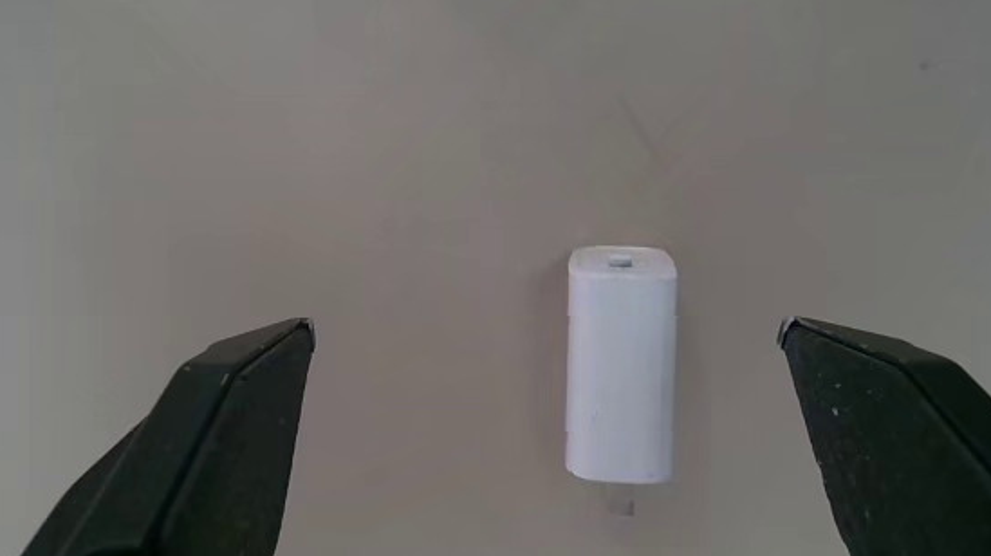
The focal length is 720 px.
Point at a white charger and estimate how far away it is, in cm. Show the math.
Pixel: (623, 365)
Edges: (568, 364), (674, 366)
Size in pixels = √((674 − 568)² + (366 − 364)²) = 106 px
Real size ≈ 2.2 cm
Distance = focal length × real size / size in pixels = 720 × 2.2 / 106 = 14.9 cm
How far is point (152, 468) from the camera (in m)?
0.06
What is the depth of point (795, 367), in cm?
10.2
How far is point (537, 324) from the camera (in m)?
0.17
